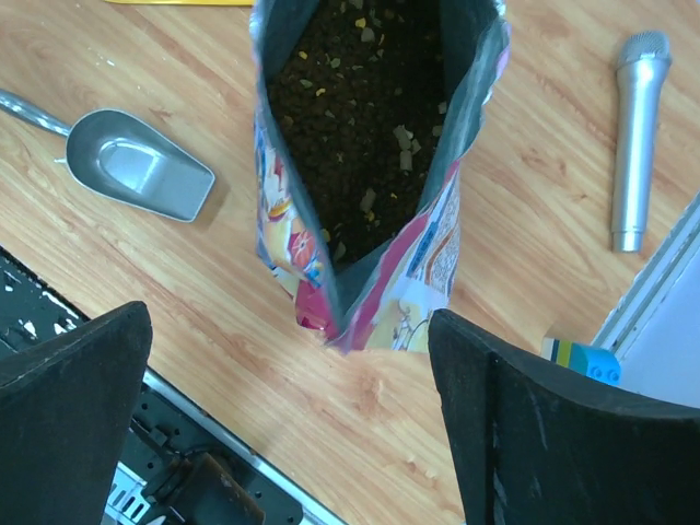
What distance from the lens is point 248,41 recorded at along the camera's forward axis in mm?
485

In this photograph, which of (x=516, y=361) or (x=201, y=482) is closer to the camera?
(x=516, y=361)

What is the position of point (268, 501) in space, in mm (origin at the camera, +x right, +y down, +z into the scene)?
(-81, 234, 453)

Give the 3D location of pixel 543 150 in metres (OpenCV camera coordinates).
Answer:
(0.210, -0.123, 0.533)

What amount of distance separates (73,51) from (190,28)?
4.80 inches

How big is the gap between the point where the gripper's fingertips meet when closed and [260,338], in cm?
33.3

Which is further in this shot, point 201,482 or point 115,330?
point 201,482

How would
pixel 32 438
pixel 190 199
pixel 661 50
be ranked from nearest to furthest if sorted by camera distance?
pixel 32 438, pixel 190 199, pixel 661 50

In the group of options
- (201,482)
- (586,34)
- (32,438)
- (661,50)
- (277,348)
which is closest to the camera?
(32,438)

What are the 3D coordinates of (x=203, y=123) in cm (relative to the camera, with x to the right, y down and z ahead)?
(-15.2, -14.4, 47.1)

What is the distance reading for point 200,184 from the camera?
442 mm

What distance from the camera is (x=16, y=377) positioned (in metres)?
0.084

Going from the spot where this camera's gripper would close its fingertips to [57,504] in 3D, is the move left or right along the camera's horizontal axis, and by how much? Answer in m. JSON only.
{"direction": "left", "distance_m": 0.039}

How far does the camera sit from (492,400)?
9.9 cm

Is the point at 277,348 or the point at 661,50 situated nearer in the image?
the point at 277,348

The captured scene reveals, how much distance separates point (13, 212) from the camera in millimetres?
433

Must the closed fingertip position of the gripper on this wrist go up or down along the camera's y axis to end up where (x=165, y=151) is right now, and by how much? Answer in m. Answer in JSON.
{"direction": "up", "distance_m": 0.127}

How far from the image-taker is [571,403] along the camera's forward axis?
73mm

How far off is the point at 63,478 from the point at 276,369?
383 millimetres

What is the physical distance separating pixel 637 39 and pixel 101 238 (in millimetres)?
595

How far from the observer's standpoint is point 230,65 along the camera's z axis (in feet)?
1.573

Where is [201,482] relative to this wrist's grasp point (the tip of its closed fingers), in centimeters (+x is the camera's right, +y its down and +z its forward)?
(-8.6, 14.1, 17.8)

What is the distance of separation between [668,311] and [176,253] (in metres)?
0.556

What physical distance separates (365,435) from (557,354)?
20.9 centimetres

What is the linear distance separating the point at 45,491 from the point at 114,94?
18.45 inches

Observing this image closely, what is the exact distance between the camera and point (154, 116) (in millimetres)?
463

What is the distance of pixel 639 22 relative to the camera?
564mm
